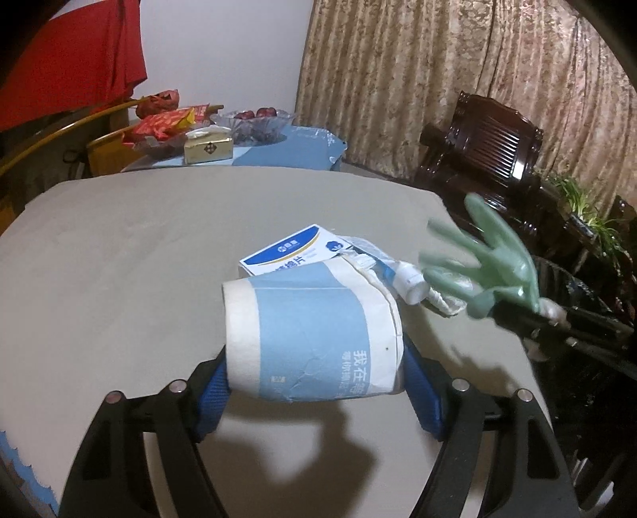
**Question:** Please give distance of the grey table near (119, 259) from the carton near (294, 248). (in centimetres)
**Answer:** 23.2 cm.

**Question:** Tell me how far into the scene point (183, 328) sits, measured from the camera. (in centimetres)
**Answer:** 18.8 cm.

**Question:** What's the camera's distance to the small tube near (402, 283)? (in centimetres)
**Answer:** 19.9 cm.

**Question:** How far does the camera sit from the carton near (294, 248)? (in centimetres)
**Answer:** 23.6 cm.

**Question:** How far away from the viewer does the grey table near (119, 259) sit? (in centimetres)
**Answer:** 23.5 cm.

